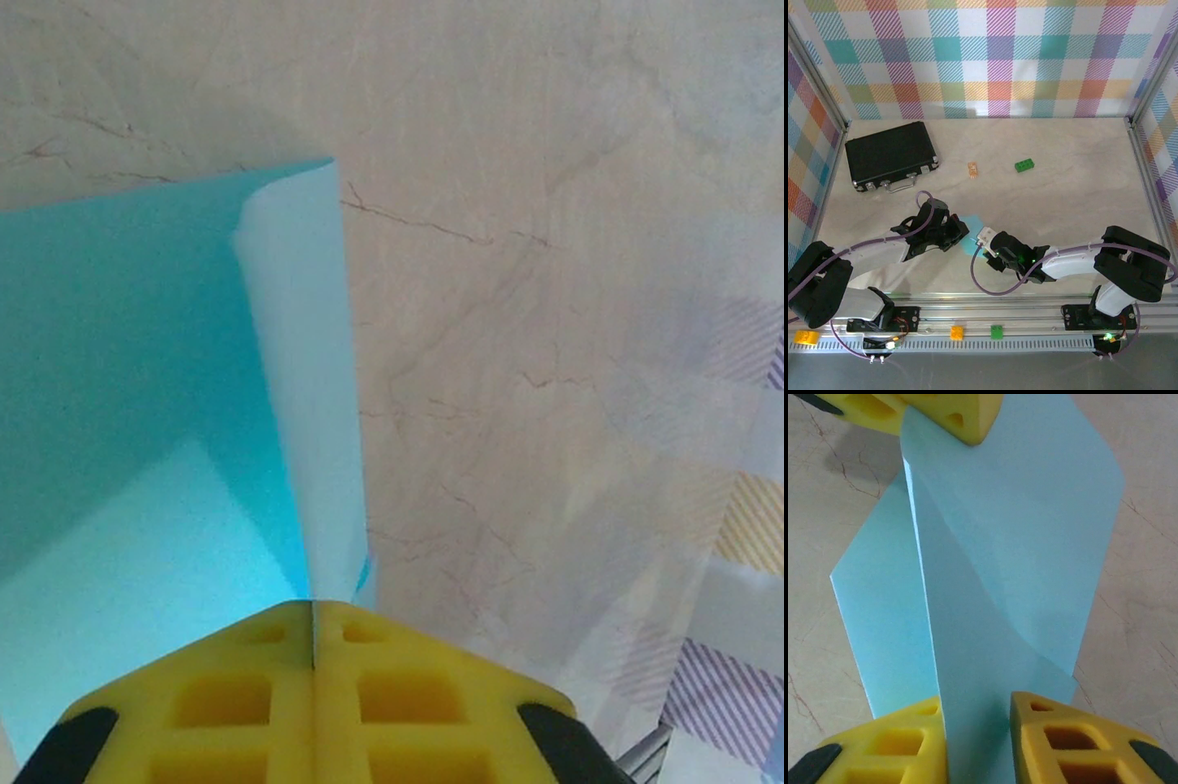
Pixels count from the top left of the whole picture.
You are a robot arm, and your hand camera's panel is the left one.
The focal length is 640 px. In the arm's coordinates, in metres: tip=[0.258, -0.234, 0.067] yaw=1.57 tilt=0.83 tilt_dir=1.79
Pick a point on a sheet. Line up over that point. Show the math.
Sheet: at (88, 376)
Going straight down, the gripper lands at: (132, 530)
Error right in the image ≈ -0.006 m
Error up in the image ≈ 0.032 m
Image right, in the arm's axes = (cos(yaw), sin(yaw)) = (cos(1.57), sin(1.57)) = (0.001, 1.000)
Image up, in the arm's axes = (-sin(yaw), cos(yaw)) = (-1.000, 0.001)
Move = error right × image right + error up × image up = -0.006 × (0.001, 1.000) + 0.032 × (-1.000, 0.001) = (-0.032, -0.006) m
New position = tip + move = (0.258, -0.234) + (-0.032, -0.006) = (0.226, -0.240) m
Length of the move = √((-0.032)² + (-0.006)²) = 0.033 m
Lined up already (within 0.02 m)? 0.033 ≥ 0.02, so no
